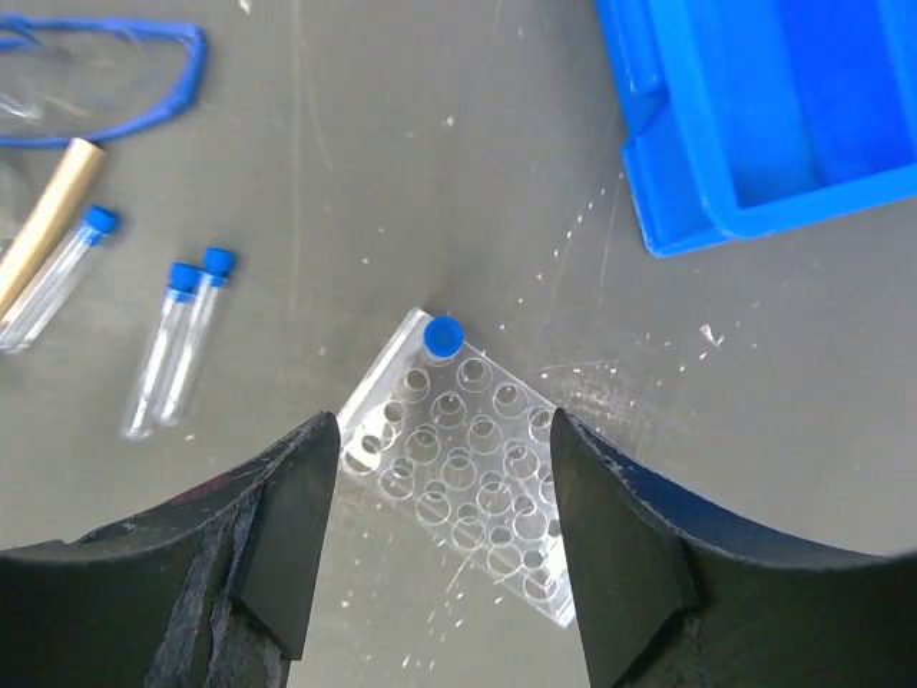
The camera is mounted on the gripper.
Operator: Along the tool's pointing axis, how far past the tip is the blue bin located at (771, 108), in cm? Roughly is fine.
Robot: It's 17 cm.
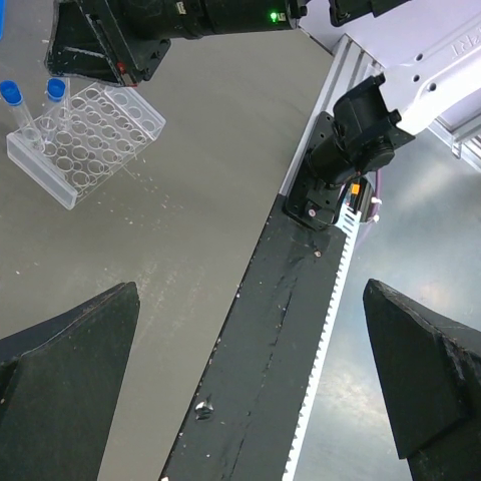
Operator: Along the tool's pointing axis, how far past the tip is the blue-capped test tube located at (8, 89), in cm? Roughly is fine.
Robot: It's 19 cm.
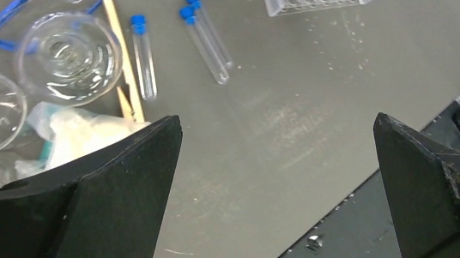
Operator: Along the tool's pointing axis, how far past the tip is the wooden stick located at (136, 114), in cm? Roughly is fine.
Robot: It's 9 cm.
